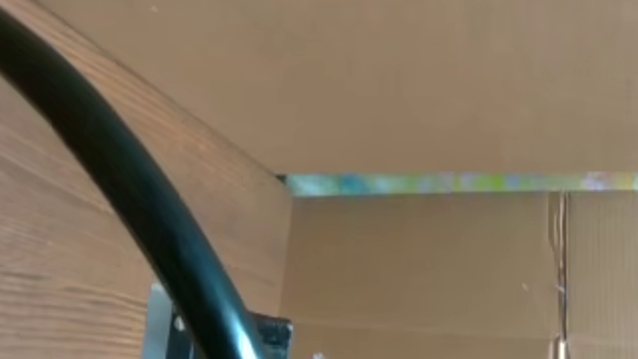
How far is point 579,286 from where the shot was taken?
0.914m

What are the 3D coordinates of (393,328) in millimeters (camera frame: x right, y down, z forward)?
(115, 229, 1002)

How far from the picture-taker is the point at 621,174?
92.3cm

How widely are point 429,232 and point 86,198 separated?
0.544m

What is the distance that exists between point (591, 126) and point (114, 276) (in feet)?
1.915

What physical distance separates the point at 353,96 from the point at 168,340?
58.1cm

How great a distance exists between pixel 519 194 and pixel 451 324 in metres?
0.220

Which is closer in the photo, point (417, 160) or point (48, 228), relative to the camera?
point (48, 228)

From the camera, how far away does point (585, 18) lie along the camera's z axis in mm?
575

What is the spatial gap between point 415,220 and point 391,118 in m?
0.270

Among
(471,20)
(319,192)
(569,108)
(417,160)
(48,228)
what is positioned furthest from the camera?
(319,192)

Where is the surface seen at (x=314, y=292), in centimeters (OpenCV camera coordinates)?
(-0.9, 18.6, 107.1)

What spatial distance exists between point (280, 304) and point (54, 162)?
1.730 feet

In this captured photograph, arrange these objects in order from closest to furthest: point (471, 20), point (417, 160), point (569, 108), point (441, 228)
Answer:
point (471, 20) → point (569, 108) → point (417, 160) → point (441, 228)

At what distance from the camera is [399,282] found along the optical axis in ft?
3.348

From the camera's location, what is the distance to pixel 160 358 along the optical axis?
0.717 feet

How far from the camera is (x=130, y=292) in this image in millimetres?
749

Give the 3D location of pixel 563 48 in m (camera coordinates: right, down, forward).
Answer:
(0.234, -0.125, 0.624)

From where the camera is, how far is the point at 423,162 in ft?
3.127

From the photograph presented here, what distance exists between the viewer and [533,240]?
0.957 meters

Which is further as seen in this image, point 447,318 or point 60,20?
point 447,318

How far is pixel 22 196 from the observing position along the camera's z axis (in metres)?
0.616

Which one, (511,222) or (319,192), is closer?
(511,222)
